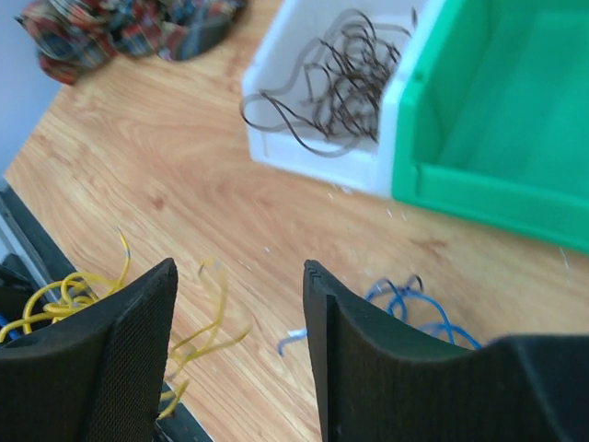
Who's farther from the camera here, the point at <423, 129> or the white bin near <317, 168>?
The white bin near <317, 168>, by depth.
Who's farther from the camera here, the green bin near <504, 207> or the point at <512, 22>?
The point at <512, 22>, by depth.
Who's farther from the camera here, the point at <414, 342> or the point at <280, 59>?
The point at <280, 59>, by depth.
Range to the point at <550, 66>? (Unit: metres)
The depth is 0.277 m.
Quick check: how far is the green bin near <504, 207> from the white bin near <317, 168>? (Unit: metres)
About 0.120 m, straight-line.
What's the z-distance of the point at <420, 322> from the camera? (Unit: metres)
0.258 m from the camera.
